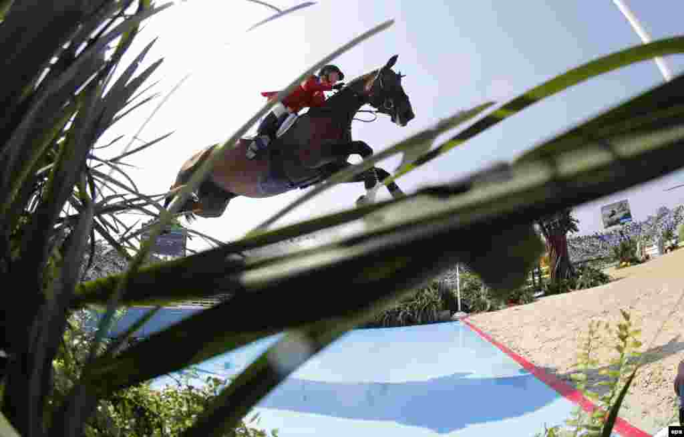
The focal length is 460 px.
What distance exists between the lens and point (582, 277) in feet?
36.4

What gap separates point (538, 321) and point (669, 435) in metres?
6.55

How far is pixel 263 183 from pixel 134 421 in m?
2.65

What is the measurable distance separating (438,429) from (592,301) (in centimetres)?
503

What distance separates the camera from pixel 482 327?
8.31 m

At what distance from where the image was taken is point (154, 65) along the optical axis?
0.99 feet

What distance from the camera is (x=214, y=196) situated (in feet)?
12.0

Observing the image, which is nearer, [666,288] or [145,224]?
[145,224]

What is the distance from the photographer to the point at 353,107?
3051 millimetres

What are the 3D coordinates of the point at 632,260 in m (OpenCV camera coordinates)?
(8.09, 1.18, 12.91)

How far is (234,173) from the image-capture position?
10.7 ft

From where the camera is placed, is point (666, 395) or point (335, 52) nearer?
point (335, 52)

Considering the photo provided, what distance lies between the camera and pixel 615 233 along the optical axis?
16062mm

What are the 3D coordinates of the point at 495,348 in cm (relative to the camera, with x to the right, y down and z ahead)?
(229, 194, 693)

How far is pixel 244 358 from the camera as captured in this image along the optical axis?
7719 mm

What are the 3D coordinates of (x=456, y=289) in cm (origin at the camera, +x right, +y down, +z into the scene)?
(286, 178, 1156)

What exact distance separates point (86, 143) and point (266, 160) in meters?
2.95

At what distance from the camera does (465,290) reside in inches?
450

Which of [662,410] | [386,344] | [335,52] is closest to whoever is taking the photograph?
[335,52]

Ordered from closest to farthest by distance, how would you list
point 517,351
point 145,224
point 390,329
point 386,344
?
1. point 145,224
2. point 517,351
3. point 386,344
4. point 390,329

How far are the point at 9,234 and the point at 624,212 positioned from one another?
1755cm

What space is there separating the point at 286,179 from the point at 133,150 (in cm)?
274

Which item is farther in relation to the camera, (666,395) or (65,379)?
(666,395)
